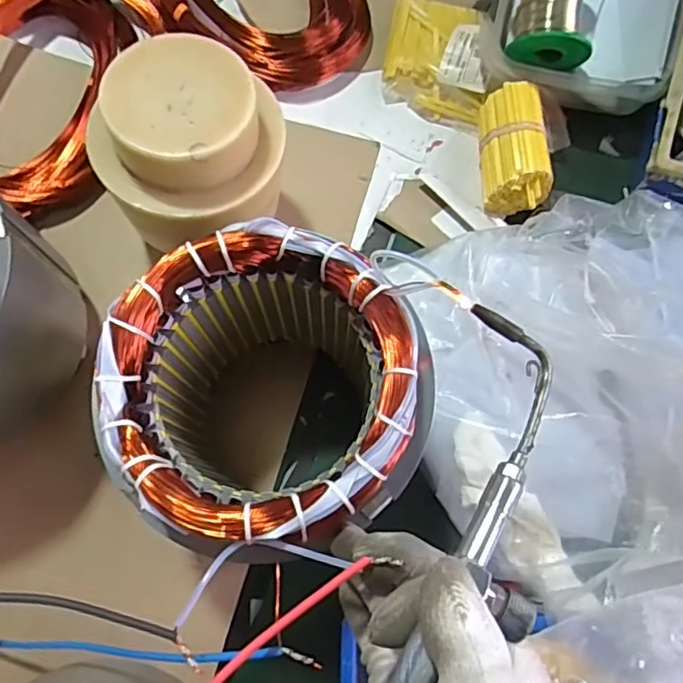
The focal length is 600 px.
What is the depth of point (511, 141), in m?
0.415
